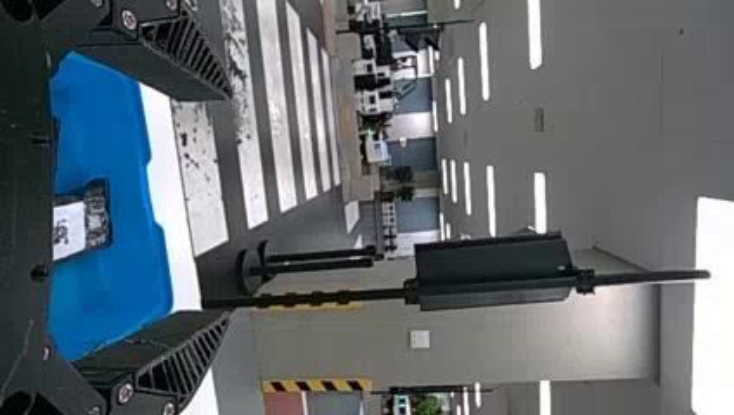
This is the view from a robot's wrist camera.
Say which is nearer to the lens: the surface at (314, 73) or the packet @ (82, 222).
packet @ (82, 222)

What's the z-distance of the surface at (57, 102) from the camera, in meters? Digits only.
0.42

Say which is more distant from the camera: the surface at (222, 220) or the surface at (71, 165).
surface at (222, 220)

